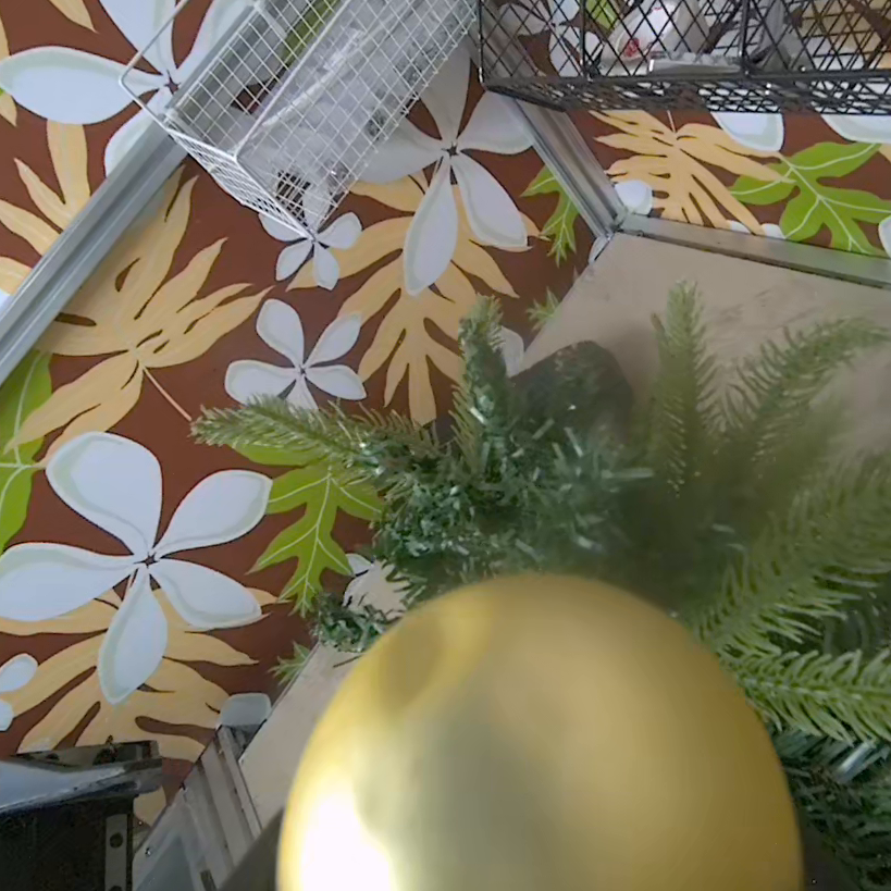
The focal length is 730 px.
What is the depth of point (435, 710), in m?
0.076
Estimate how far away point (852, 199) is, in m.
0.616
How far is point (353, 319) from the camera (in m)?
0.779
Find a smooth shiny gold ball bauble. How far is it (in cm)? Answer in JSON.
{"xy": [539, 867], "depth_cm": 6.9}
